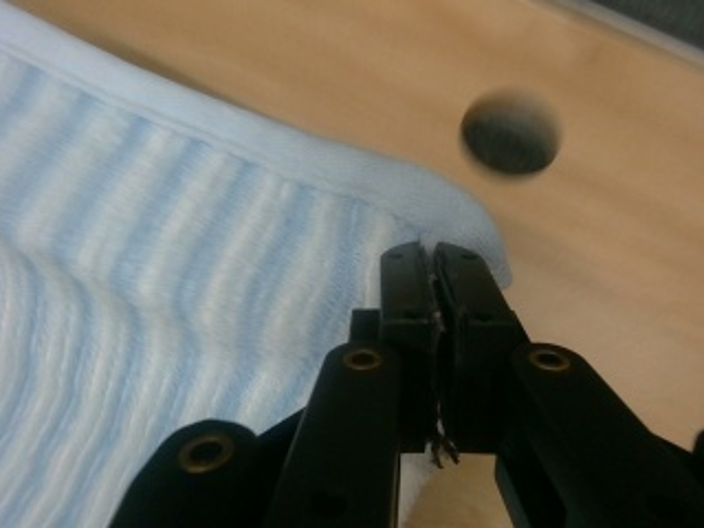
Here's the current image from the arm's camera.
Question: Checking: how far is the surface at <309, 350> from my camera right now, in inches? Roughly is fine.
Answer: About 7 inches

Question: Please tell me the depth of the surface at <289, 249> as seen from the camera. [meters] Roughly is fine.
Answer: About 0.18 meters

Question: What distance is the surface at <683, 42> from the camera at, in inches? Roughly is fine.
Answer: About 9 inches

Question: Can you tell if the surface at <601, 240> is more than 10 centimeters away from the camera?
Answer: Yes

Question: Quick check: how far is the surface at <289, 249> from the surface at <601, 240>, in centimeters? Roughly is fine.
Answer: About 14 centimeters

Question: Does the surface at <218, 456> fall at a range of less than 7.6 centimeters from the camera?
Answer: Yes

